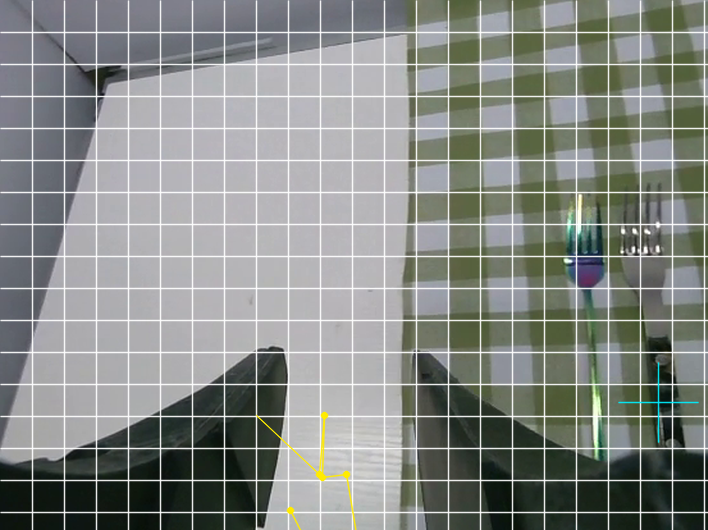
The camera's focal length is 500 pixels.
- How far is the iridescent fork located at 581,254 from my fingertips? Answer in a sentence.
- From the fingertips, the distance to the iridescent fork located at 581,254 comes to 23.2cm.
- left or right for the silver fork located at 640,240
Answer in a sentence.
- To bring the tool in line with the silver fork located at 640,240, nudge it right.
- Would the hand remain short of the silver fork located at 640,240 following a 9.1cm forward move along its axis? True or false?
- true
